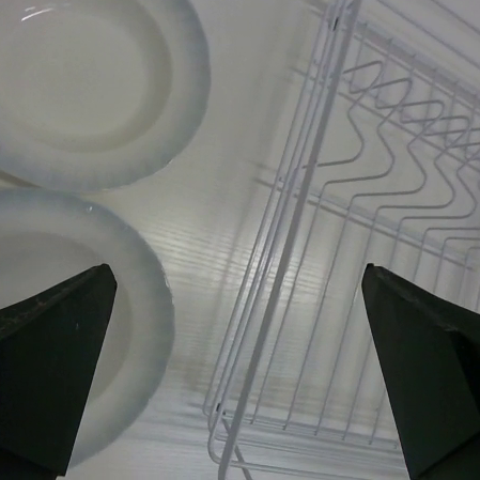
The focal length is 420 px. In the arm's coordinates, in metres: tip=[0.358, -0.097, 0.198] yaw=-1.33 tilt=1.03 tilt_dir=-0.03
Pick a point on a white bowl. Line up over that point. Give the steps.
White bowl: pixel (66, 73)
Where the gripper would land: (151, 272)
Error right in the image: about -0.061 m
Error up in the image: about 0.142 m
Image right, in the arm's axes = (cos(yaw), sin(yaw)) = (cos(-1.33), sin(-1.33)) = (0.238, -0.971)
Image up, in the arm's axes = (-sin(yaw), cos(yaw)) = (0.971, 0.238)
Move = error right * image right + error up * image up = -0.061 * (0.238, -0.971) + 0.142 * (0.971, 0.238) = (0.123, 0.093) m
Target = tip + move = (0.358, -0.097) + (0.123, 0.093) = (0.481, -0.004) m
Distance to move = sqrt(0.123^2 + 0.093^2) = 0.154 m
Lined up to begin with (within 0.02 m)? 0.154 >= 0.02, so no
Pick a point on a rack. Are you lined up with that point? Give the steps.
Rack: pixel (399, 175)
Where the gripper would land: (151, 272)
Error right in the image: about 0.247 m
Error up in the image: about 0.094 m
Image right, in the arm's axes = (cos(yaw), sin(yaw)) = (cos(-1.33), sin(-1.33)) = (0.238, -0.971)
Image up, in the arm's axes = (-sin(yaw), cos(yaw)) = (0.971, 0.238)
Move = error right * image right + error up * image up = 0.247 * (0.238, -0.971) + 0.094 * (0.971, 0.238) = (0.150, -0.217) m
Target = tip + move = (0.358, -0.097) + (0.150, -0.217) = (0.508, -0.314) m
Distance to move = sqrt(0.150^2 + (-0.217)^2) = 0.264 m
Lined up (within 0.02 m)? 0.264 >= 0.02, so no
